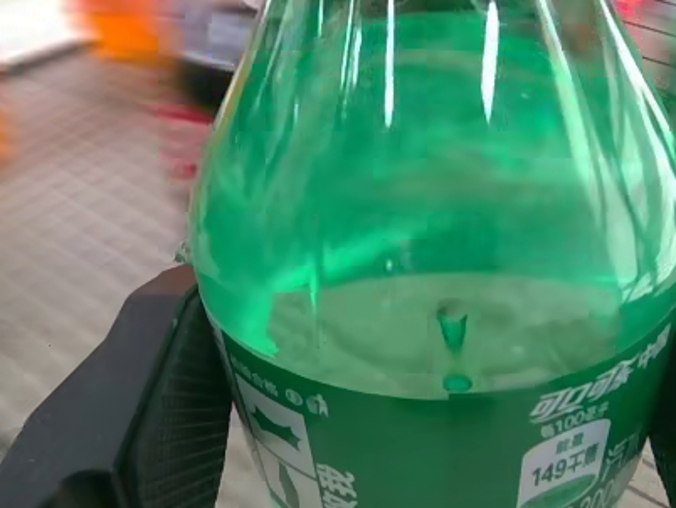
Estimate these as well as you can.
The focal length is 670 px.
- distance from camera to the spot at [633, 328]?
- 64 millimeters
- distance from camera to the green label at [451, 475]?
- 68 millimeters
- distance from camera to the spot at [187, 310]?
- 76 millimeters
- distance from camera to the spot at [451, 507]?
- 71 millimeters
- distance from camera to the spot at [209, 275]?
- 71 millimeters
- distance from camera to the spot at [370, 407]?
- 64 millimeters
